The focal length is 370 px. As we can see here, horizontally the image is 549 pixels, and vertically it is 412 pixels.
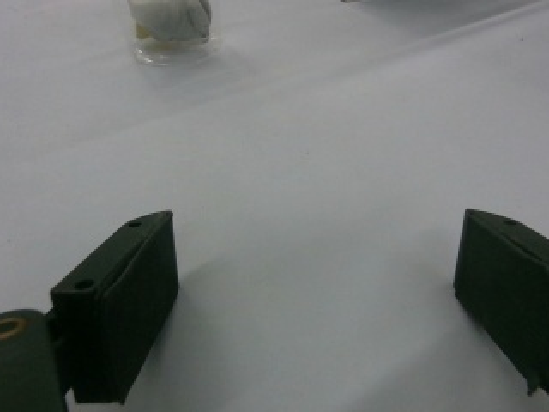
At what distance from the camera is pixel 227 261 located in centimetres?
11.2

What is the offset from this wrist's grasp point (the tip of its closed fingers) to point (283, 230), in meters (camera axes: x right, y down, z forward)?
(-0.011, 0.000, 0.007)

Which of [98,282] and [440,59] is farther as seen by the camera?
[440,59]

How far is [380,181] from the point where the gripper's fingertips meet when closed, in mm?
37

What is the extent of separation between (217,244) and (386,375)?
60 mm

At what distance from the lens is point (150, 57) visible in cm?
19.0

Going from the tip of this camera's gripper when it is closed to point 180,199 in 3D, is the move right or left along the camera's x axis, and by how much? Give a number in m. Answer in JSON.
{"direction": "left", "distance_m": 0.046}

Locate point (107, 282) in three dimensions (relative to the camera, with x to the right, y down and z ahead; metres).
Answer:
(-0.028, 0.013, 0.064)

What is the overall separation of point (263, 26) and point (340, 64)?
0.06 m

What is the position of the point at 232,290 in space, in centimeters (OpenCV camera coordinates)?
(-1.2, 2.4, 10.6)

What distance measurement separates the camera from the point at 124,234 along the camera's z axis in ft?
0.26

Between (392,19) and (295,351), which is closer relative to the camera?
(295,351)

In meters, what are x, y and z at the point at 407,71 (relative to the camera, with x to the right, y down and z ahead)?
(0.068, -0.069, 0.187)

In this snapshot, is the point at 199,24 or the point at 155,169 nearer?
the point at 155,169

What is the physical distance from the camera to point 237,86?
17.8 cm

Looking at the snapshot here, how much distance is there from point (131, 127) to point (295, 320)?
108mm

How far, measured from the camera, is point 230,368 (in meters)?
0.09

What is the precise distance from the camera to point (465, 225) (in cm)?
8.7

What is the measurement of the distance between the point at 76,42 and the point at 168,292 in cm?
18.3

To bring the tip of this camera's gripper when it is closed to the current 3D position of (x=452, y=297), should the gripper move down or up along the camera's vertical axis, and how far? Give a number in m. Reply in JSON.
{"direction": "down", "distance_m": 0.018}

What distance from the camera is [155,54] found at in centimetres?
18.8

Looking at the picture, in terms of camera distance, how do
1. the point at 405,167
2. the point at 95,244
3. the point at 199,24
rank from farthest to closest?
the point at 199,24 > the point at 405,167 > the point at 95,244

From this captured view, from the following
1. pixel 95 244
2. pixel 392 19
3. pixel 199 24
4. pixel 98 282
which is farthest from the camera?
pixel 392 19

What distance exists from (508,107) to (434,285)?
11.0cm

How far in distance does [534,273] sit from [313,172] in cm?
8.2

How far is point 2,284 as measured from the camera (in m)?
0.11

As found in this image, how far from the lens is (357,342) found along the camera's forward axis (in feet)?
0.31
